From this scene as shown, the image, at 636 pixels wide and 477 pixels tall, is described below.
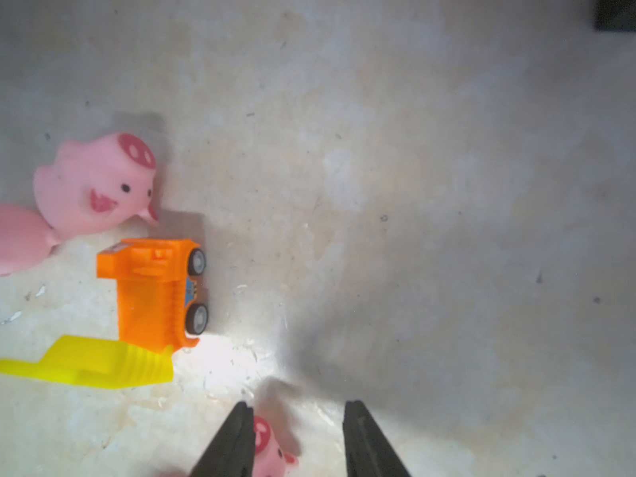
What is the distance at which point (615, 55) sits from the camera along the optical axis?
98 mm

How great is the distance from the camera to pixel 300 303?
0.11m

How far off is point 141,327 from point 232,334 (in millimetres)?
37

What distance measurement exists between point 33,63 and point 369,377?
201mm

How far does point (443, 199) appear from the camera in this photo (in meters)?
0.10

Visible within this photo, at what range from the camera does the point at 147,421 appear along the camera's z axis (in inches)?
4.81

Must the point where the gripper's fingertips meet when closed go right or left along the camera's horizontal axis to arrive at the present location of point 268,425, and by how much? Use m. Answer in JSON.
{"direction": "left", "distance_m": 0.020}

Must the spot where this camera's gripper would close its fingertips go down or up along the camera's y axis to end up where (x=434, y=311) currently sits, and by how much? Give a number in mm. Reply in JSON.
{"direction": "up", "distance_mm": 27}

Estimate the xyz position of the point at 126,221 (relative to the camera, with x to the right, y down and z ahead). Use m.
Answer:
(-0.089, -0.007, 0.118)

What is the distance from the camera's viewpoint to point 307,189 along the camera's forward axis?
0.359 feet

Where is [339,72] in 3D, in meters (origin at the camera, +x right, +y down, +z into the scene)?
(0.008, -0.060, 0.106)

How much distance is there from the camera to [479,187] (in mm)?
104

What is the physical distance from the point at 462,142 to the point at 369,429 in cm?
9.7

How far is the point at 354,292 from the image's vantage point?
0.361 ft

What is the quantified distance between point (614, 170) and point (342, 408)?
0.13 m

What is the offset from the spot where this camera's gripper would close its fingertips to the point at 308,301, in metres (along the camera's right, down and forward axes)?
(-0.003, -0.029, 0.019)

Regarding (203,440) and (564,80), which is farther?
(203,440)

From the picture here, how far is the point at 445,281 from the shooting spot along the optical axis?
0.350 feet

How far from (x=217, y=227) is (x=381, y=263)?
7.1cm

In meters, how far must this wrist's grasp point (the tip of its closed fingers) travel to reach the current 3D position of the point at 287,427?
0.04

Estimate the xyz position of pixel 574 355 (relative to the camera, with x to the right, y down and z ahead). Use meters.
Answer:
(0.095, 0.040, 0.104)

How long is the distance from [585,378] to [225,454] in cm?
12.9

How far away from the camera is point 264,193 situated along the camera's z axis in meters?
0.11
